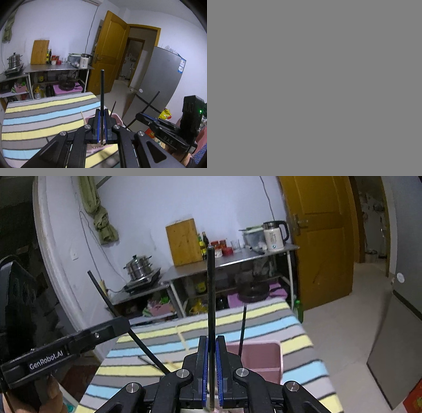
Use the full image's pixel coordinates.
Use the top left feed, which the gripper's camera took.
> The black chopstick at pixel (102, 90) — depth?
~10 cm
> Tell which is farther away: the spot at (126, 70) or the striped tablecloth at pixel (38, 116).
the spot at (126, 70)
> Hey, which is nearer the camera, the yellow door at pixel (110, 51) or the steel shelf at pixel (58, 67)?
the steel shelf
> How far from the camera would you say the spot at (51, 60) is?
~113 cm
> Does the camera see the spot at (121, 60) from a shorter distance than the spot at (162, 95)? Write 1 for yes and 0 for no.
0
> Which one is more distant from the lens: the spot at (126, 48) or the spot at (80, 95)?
the spot at (126, 48)
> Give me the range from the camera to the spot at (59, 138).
~6 cm
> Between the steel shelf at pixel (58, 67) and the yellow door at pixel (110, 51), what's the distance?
~107 cm
